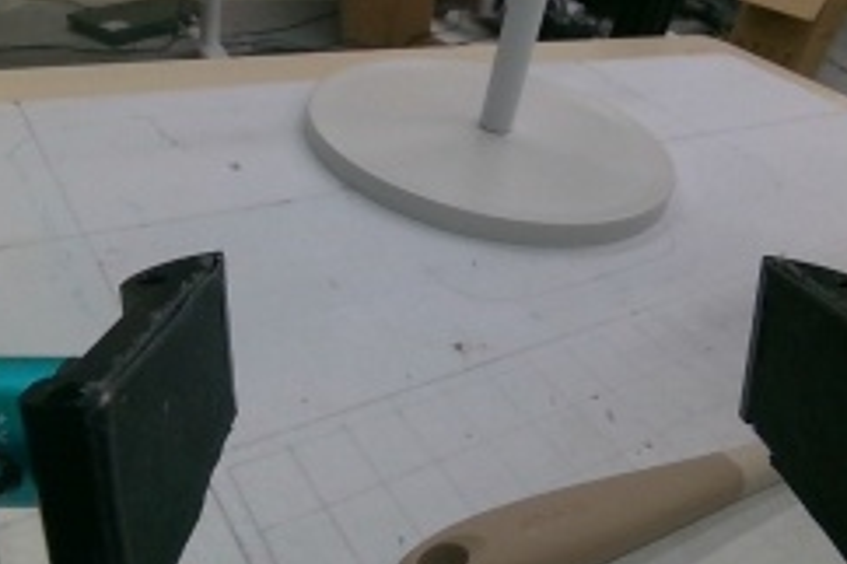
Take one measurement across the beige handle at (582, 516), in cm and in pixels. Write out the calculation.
Actual size ≈ 2.1 cm
Opposite edges: (573, 487), (598, 563)
Apparent size = √((598 − 573)² + (563 − 487)²) = 80 px
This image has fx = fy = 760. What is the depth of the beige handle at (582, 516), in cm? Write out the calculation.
Depth = focal length × actual size ÷ apparent size = 760 × 2.1 ÷ 80 = 19.9 cm
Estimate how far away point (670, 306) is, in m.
0.334
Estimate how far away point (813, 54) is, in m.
2.816
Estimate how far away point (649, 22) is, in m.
1.487
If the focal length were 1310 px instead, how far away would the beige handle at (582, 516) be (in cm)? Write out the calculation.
Depth = focal length × actual size ÷ apparent size = 1310 × 2.1 ÷ 80 = 34.4 cm
